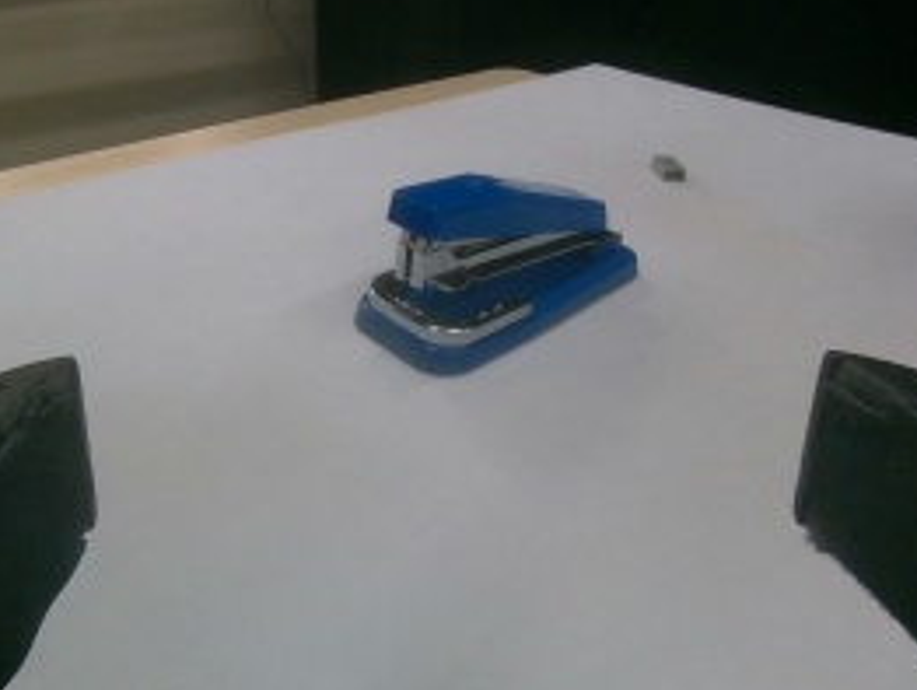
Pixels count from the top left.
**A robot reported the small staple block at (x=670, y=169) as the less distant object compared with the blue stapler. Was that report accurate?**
no

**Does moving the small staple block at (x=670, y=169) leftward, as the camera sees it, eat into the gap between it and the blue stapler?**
yes

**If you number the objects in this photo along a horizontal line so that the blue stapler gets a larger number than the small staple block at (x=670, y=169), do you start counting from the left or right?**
right

